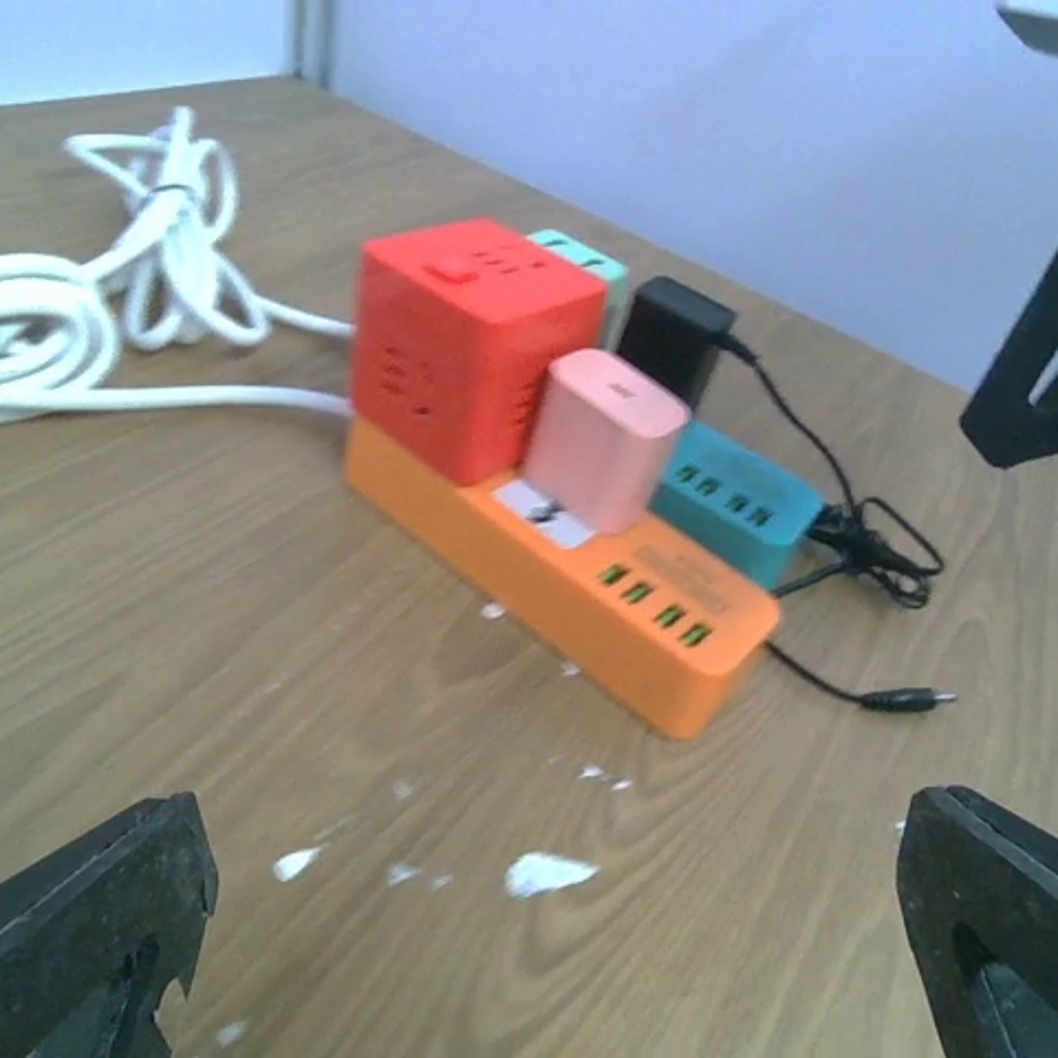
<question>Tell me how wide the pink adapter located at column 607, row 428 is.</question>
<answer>42 millimeters</answer>
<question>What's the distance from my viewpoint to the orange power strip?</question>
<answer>257 millimeters</answer>
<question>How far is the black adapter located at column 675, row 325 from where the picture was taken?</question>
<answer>307 millimeters</answer>
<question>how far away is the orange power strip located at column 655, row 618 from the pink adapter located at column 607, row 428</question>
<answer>58 millimeters</answer>
